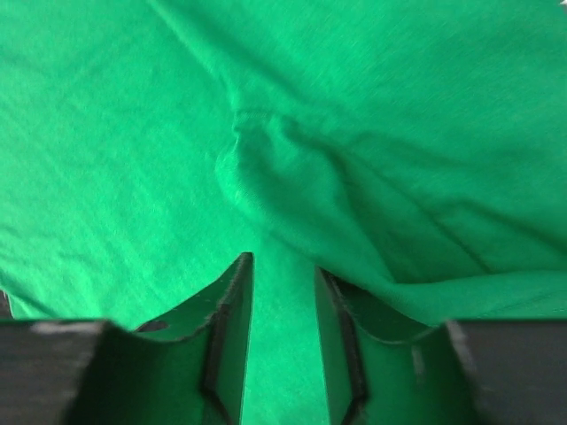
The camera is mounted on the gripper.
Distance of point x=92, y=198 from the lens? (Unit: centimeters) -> Close to 19.4 centimeters.
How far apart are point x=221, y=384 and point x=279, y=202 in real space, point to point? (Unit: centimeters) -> Estimated: 7.9 centimeters.
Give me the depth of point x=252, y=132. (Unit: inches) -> Approximately 5.7 inches.
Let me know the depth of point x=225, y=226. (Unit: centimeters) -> The camera is 17.5 centimeters from point x=225, y=226.
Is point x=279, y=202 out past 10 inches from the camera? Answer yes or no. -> No
